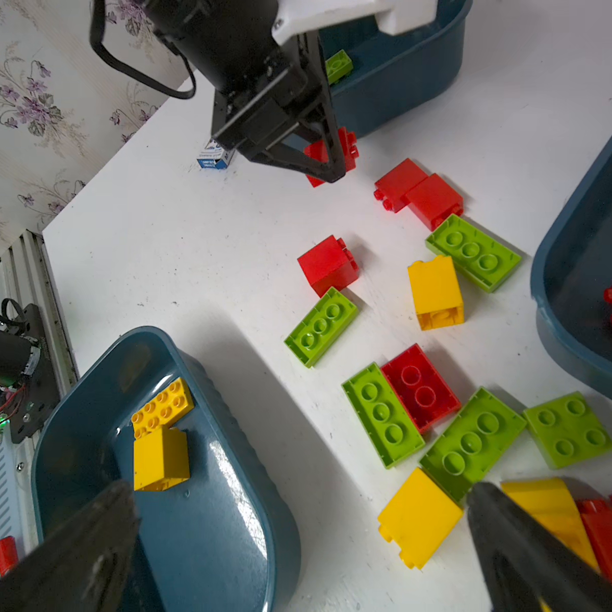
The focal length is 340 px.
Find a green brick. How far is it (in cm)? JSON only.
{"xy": [378, 406], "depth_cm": 25.4}
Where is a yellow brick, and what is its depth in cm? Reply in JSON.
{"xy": [160, 460], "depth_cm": 28.2}
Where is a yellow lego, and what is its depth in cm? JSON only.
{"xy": [419, 517], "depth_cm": 19.7}
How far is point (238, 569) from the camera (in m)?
0.255
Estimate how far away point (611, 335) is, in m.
0.214
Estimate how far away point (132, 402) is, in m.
0.355
